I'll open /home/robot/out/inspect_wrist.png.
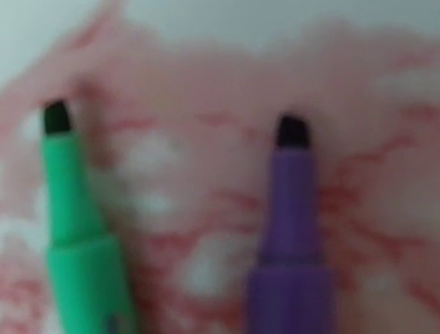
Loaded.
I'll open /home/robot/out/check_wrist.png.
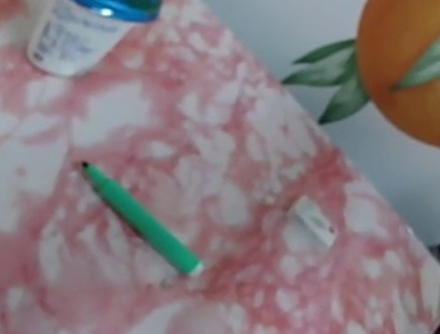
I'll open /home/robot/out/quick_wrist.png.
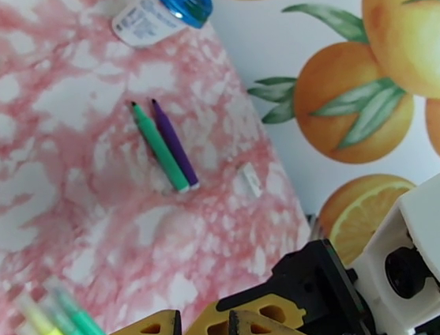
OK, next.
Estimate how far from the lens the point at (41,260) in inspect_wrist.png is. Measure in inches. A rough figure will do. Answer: 4 inches
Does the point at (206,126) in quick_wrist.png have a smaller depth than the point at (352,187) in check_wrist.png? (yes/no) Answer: yes
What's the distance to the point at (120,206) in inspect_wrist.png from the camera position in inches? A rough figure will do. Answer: 4 inches
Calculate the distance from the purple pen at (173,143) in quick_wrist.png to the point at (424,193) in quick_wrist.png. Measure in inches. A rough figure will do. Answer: 14 inches
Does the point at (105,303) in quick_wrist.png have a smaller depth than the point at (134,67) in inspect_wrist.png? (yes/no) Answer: no
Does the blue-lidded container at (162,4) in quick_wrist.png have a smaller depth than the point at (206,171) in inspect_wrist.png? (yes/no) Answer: no
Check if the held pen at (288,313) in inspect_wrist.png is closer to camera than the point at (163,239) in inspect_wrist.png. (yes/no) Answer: yes
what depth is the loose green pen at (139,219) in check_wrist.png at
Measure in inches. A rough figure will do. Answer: 16 inches
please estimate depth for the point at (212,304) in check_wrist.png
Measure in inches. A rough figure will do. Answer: 16 inches
